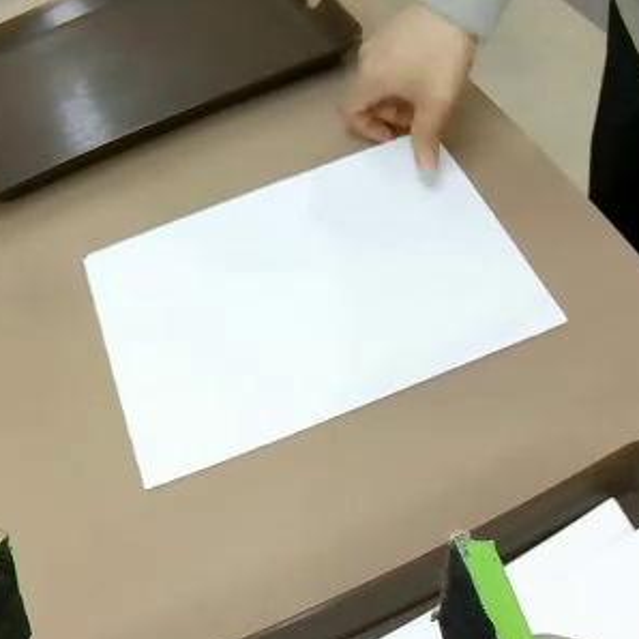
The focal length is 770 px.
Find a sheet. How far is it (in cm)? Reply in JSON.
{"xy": [357, 279], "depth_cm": 53.7}
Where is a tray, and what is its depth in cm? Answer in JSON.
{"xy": [198, 28], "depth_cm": 74.5}
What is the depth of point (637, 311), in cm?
47.4
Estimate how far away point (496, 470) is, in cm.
43.9
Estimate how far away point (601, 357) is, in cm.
46.2
